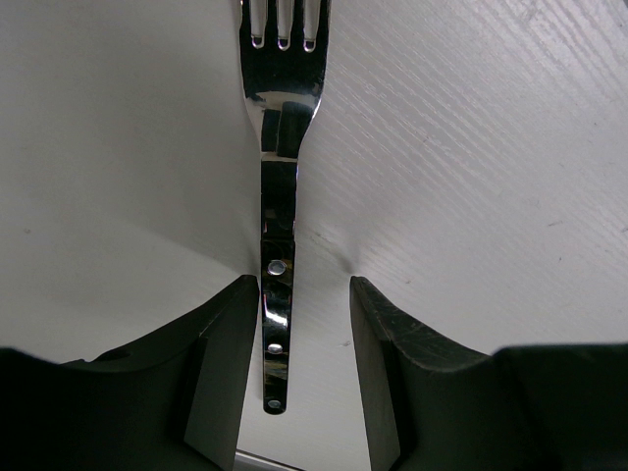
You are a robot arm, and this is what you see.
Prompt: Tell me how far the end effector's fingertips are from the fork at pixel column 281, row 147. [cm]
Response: Something like 5.4 cm.

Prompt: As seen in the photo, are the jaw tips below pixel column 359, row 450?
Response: No.

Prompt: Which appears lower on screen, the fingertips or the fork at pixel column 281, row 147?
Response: In the image, the fingertips appear lower than the fork at pixel column 281, row 147.

